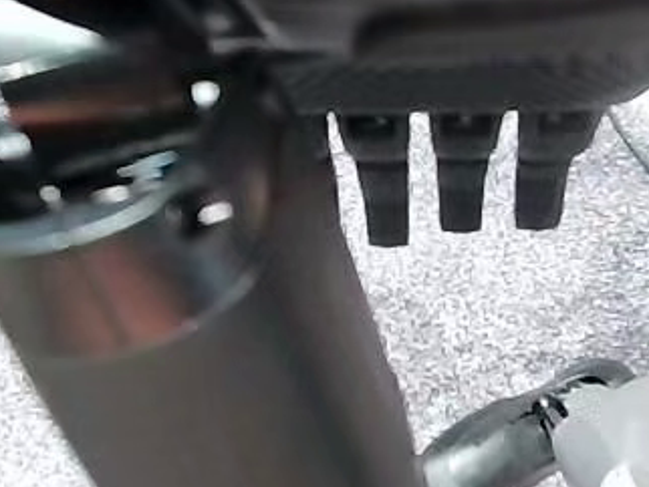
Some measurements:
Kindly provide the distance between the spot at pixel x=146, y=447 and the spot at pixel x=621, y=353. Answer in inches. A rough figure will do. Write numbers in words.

nineteen inches

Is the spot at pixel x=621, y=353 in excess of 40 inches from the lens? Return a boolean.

false

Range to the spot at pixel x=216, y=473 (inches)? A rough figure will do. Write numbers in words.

three inches

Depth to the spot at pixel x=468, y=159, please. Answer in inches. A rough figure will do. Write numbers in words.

six inches

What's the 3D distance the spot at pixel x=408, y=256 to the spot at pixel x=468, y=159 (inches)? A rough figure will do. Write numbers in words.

fourteen inches

